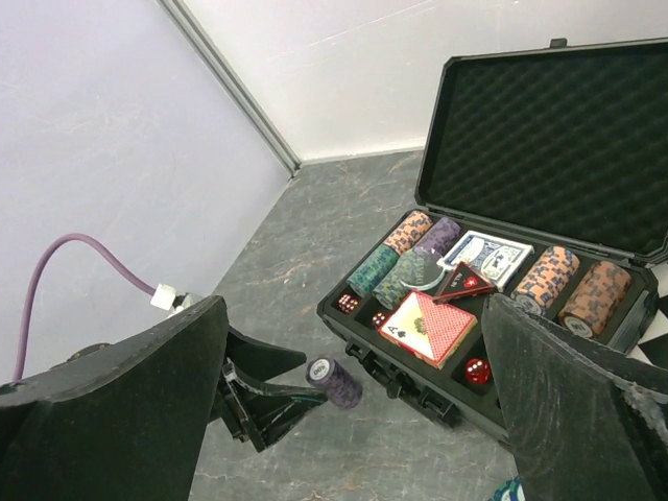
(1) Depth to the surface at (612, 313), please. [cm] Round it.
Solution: 39 centimeters
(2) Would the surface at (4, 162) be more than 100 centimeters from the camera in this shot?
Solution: No
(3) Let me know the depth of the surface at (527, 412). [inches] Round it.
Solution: 4 inches
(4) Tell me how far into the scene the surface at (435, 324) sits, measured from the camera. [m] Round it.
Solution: 0.47 meters
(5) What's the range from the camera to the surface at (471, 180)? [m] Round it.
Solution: 0.59 meters
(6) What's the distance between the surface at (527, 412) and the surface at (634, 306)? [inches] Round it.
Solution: 14 inches
